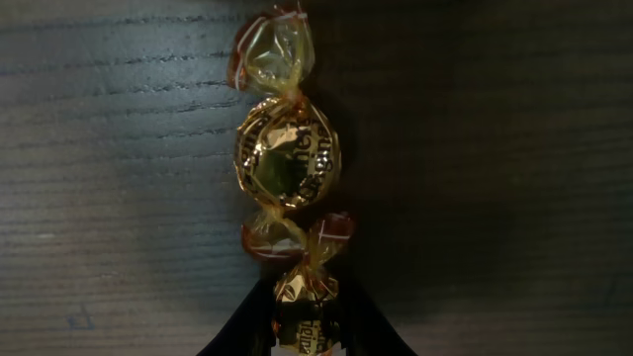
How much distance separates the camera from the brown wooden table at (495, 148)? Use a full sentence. The brown wooden table at (495, 148) has a depth from the camera of 7.7 centimetres.
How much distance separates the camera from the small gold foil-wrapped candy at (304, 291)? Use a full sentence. The small gold foil-wrapped candy at (304, 291) has a depth from the camera of 7.9 centimetres.
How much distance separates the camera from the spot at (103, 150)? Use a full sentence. The spot at (103, 150) has a depth from the camera of 7.7 centimetres.
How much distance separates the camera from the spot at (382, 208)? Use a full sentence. The spot at (382, 208) has a depth from the camera of 8.4 centimetres.
